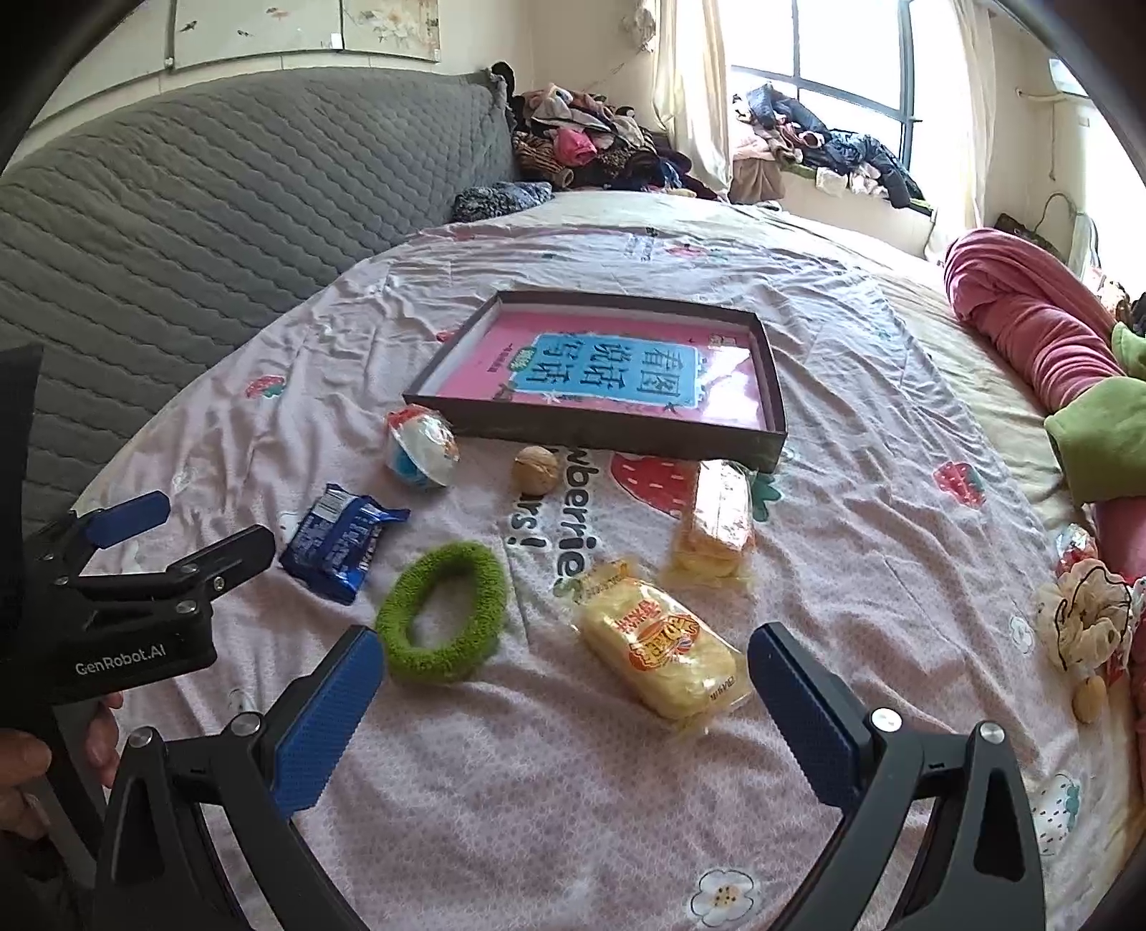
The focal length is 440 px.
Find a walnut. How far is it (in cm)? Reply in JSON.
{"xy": [536, 470], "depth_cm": 28.7}
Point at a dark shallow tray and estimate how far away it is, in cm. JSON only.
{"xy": [609, 427], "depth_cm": 31.4}
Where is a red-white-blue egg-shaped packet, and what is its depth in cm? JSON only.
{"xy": [423, 447], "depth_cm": 28.0}
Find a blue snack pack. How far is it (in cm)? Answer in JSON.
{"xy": [340, 540], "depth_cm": 24.0}
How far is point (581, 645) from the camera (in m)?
0.206
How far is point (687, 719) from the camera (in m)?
0.161
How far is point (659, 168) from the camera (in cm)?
148.1
